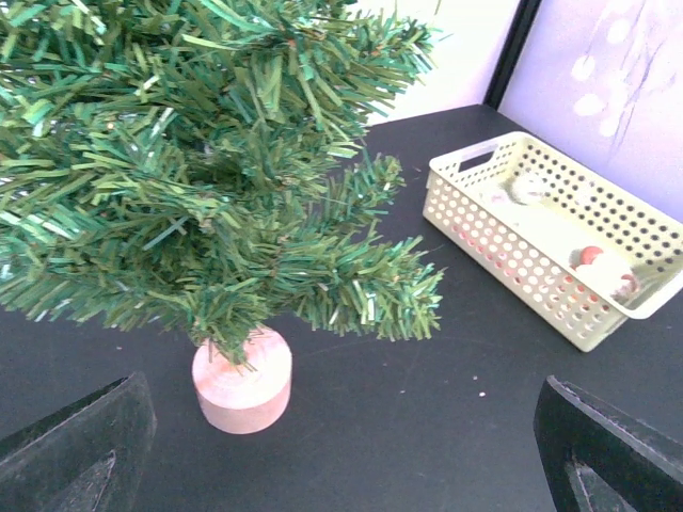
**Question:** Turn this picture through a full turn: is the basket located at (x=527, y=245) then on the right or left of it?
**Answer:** Right.

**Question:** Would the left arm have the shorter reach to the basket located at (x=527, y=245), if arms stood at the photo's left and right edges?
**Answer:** No.

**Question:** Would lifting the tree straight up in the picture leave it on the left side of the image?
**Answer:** Yes.

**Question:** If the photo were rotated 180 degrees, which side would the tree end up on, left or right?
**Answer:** Right.

